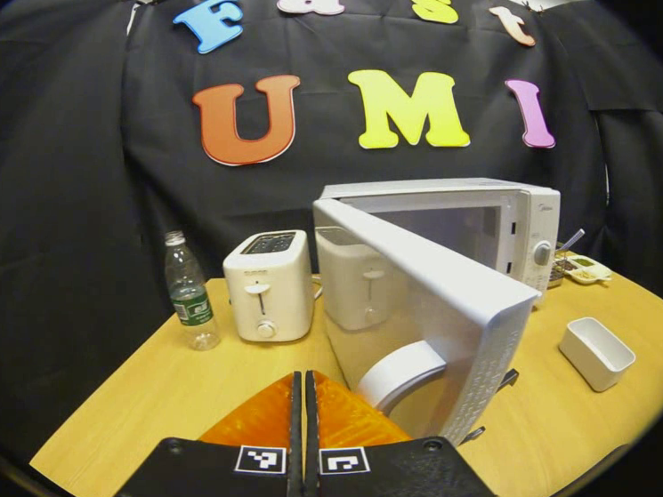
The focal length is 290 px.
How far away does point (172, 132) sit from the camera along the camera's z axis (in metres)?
0.633

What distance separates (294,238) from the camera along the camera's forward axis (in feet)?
1.630

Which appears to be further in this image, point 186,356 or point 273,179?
point 273,179

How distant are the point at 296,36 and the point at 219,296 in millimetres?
854

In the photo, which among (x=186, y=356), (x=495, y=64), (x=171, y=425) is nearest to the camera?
(x=171, y=425)

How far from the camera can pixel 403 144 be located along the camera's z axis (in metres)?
0.725

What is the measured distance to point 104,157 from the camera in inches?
21.07

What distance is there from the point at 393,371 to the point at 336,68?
842 mm

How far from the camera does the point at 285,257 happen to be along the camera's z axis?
0.400 meters

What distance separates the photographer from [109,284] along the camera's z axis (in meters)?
0.579

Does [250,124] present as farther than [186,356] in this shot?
Yes

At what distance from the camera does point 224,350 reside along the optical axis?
0.402 metres

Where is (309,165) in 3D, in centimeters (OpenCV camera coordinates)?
(-5.7, -24.8, 72.0)

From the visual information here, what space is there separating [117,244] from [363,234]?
0.712 m

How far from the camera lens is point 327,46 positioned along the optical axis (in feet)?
2.084

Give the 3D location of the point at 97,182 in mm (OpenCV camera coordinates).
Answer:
(-595, -195, 528)

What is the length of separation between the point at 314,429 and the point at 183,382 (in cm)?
33.4

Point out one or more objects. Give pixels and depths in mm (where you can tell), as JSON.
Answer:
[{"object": "white microwave oven", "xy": [457, 223]}, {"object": "clear water bottle", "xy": [191, 303]}, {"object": "white toaster", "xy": [270, 285], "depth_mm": 394}, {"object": "curved handle", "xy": [388, 370], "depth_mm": 117}, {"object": "wooden desk", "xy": [164, 388], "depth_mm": 300}, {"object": "small white rectangular dish", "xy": [597, 354]}]
